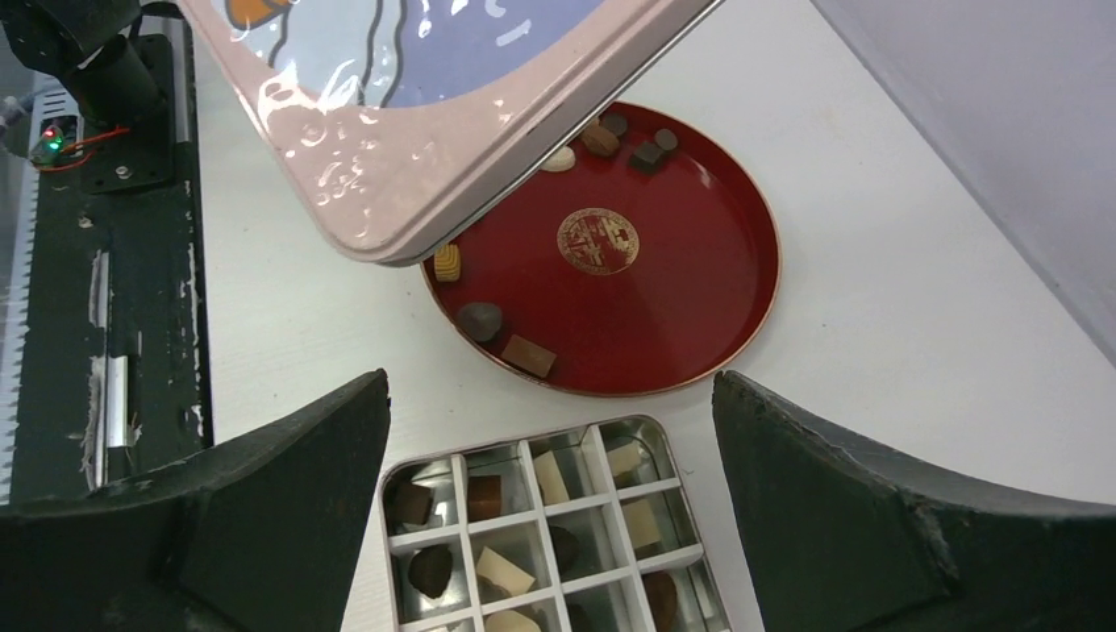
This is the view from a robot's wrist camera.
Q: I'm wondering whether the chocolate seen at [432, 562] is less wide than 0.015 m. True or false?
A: False.
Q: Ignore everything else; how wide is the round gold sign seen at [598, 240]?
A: Roughly 0.071 m.
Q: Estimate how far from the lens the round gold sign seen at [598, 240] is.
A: Roughly 0.492 m.
